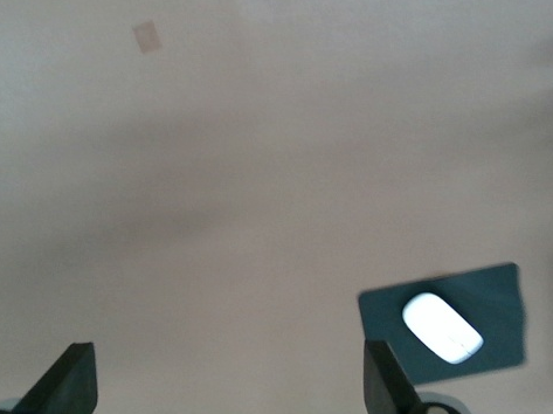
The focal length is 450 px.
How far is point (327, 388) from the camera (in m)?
0.617
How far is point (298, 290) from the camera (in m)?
0.574
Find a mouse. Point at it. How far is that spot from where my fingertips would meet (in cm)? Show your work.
Where the fingertips would meet: at (232, 349), depth ≈ 16.4 cm
Mouse: at (442, 328), depth ≈ 56.2 cm
Forward = object depth − fingertip depth = 56.2 − 16.4 = 39.8 cm
Right of the fingertips ≈ 23.7 cm
Down from the fingertips ≈ 12.5 cm
Total distance = √(forward² + right² + down²) = √(39.8² + 23.7² + 12.5²) = 48.0 cm
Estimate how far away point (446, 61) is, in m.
0.494
